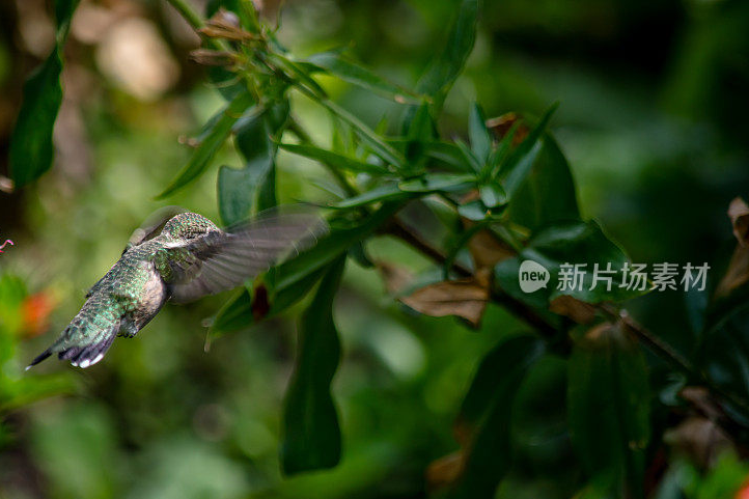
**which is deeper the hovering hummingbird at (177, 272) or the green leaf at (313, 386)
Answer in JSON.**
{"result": "green leaf"}

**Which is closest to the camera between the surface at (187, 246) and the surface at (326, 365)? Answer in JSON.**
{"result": "surface at (187, 246)"}

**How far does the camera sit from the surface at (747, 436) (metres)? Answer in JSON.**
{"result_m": 0.333}

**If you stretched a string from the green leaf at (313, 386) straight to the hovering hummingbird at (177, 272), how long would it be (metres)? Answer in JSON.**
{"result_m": 0.064}

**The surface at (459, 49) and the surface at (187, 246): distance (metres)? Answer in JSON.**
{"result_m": 0.088}

